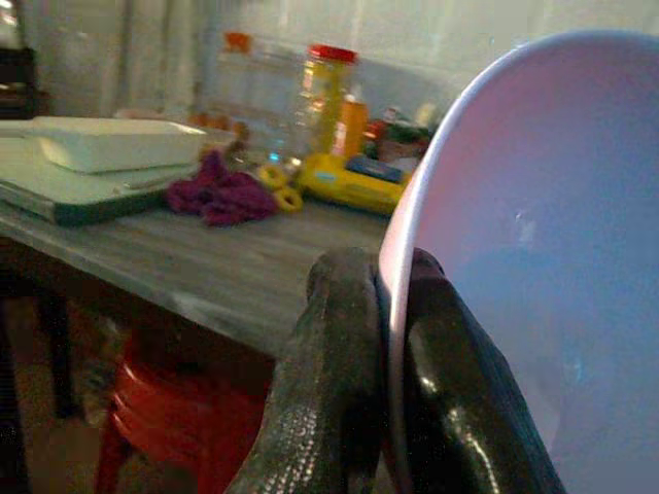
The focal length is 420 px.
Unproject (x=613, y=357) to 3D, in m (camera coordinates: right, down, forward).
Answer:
(0.094, 0.038, 0.136)

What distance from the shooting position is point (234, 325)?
12.15 inches

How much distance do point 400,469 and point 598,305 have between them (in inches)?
4.25

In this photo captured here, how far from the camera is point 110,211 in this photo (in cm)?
43.9

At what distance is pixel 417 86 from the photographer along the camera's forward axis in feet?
2.912

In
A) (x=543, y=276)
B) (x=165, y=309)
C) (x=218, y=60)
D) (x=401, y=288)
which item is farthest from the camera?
(x=218, y=60)

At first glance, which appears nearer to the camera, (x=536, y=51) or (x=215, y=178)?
(x=536, y=51)

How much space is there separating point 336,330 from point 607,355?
4.75 inches

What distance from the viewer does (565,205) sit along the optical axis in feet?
0.430

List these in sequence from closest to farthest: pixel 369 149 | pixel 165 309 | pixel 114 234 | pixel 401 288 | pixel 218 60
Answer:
pixel 401 288 < pixel 165 309 < pixel 114 234 < pixel 369 149 < pixel 218 60

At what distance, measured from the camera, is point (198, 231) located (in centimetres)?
45.5

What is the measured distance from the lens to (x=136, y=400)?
0.589 meters

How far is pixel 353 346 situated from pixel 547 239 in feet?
0.335

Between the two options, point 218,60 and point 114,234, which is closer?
point 114,234

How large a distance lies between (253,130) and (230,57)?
0.196 metres

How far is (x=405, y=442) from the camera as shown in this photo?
0.209 ft

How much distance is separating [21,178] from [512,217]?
19.97 inches

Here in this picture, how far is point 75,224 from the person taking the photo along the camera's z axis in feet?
1.355

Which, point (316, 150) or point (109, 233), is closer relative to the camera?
point (109, 233)

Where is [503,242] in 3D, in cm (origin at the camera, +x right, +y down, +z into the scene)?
(5.5, 0.0, 13.1)

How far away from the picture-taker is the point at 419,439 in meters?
0.060

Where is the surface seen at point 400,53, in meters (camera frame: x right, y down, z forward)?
(0.152, -0.401, 0.885)

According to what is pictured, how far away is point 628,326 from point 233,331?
0.244 m
